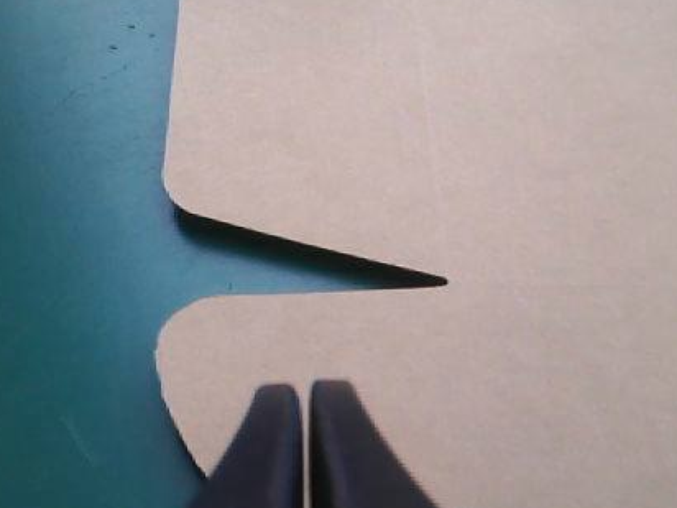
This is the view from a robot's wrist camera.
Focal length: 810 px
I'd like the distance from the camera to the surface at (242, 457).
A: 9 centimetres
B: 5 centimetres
A: 9 centimetres
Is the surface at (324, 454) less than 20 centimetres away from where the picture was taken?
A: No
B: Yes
B: Yes
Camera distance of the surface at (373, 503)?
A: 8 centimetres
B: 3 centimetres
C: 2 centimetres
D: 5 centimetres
A: 8 centimetres
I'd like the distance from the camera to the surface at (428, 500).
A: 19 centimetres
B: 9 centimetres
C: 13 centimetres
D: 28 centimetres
B: 9 centimetres
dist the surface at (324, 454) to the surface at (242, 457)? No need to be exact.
1 centimetre
